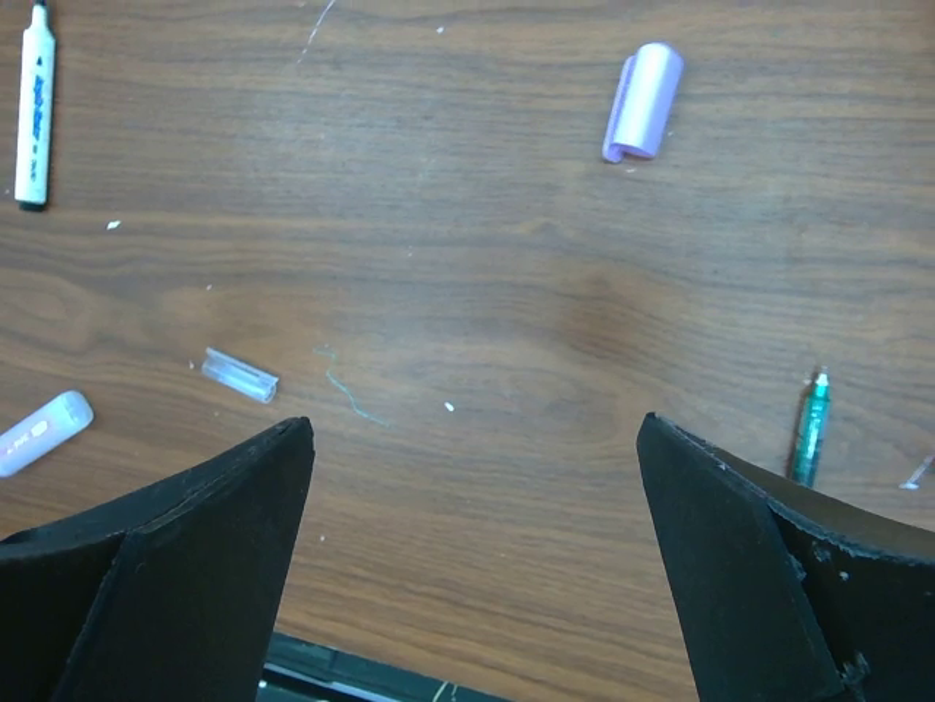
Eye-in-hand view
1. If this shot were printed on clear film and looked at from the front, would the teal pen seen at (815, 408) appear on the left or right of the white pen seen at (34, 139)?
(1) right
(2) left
1
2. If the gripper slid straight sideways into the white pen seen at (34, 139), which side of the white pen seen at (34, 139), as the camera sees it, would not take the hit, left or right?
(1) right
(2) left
2
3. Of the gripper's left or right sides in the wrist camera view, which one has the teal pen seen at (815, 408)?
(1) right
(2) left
1
